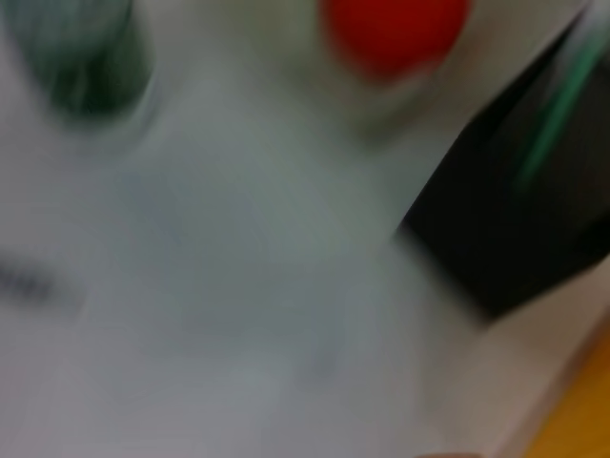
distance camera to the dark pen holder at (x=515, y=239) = 23.9 cm
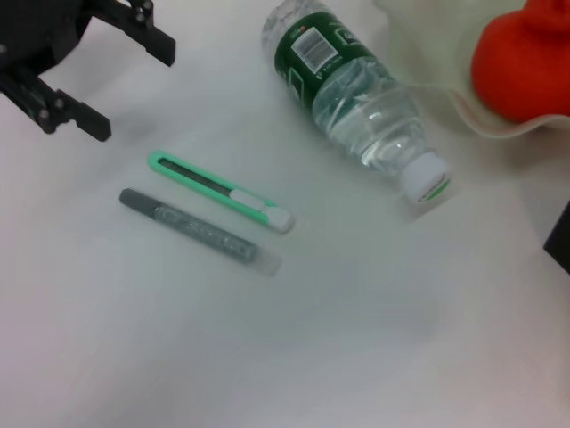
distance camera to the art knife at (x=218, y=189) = 38.7 cm
